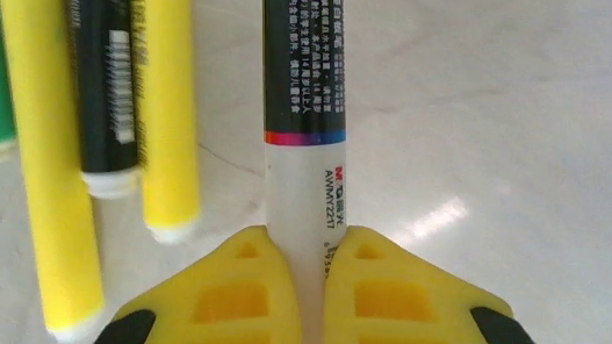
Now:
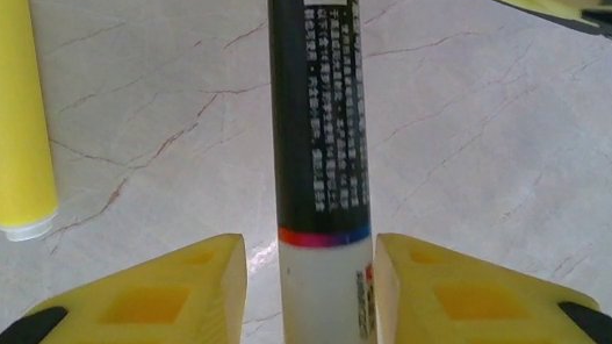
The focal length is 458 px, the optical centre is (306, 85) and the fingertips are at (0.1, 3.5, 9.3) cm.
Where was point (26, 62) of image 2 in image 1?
[185, 65]
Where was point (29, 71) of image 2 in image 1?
[187, 74]
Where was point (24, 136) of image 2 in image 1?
[178, 139]
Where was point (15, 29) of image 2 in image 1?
[178, 32]
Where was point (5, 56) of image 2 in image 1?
[167, 58]
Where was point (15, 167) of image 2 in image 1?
[164, 168]
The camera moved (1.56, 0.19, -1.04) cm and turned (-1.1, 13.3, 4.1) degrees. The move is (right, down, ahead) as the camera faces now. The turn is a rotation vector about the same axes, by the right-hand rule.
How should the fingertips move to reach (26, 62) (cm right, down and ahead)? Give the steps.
Match in image 1: (185, 65)
Lens distortion: small, but the shift is too small to rely on once the turn is undone
Depth ≈ 12.5 cm
Right of the camera ≈ -7.8 cm
Down from the camera ≈ -0.6 cm
From the fingertips = (right, down, depth) - fingertips = (-7.8, -0.6, 12.5) - (0.1, 3.5, 9.3) = (-7.9, -4.1, 3.2) cm
Is that point where the fingertips would close? no
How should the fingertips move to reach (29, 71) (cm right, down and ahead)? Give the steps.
Match in image 1: (187, 74)
Lens distortion: small, but the shift is too small to rely on once the turn is undone
Depth ≈ 12.6 cm
Right of the camera = (x - centre x) · depth / focal length = (29 - 306) · 12.6 / 458 = -7.6 cm
Down from the camera = (y - centre y) · depth / focal length = (71 - 85) · 12.6 / 458 = -0.4 cm
From the fingertips = (right, down, depth) - fingertips = (-7.6, -0.4, 12.6) - (0.1, 3.5, 9.3) = (-7.7, -3.9, 3.3) cm
Is that point where the fingertips would close? no
